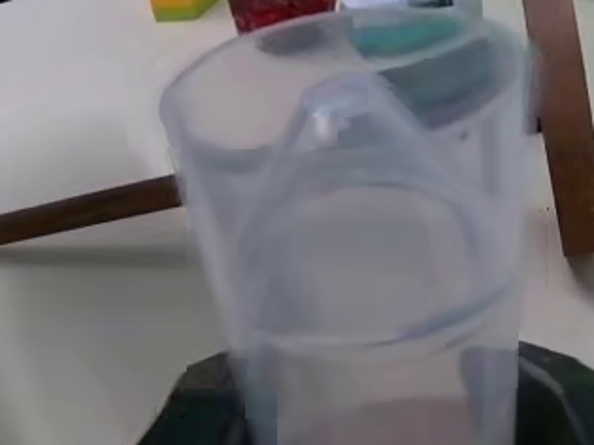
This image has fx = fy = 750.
Question: Depth to the surface at (91, 238), please.
(A) 11.5 inches
(B) 22.6 inches
(C) 44.6 inches
Answer: (A) 11.5 inches

Question: is the surface at (519, 402) behind the surface at (31, 436) depth-wise
(A) Yes
(B) No
Answer: (B) No

Question: What's the distance from my viewpoint to the surface at (540, 48)?
(A) 12.0 inches
(B) 7.9 inches
(C) 18.4 inches
(D) 5.1 inches
Answer: (B) 7.9 inches

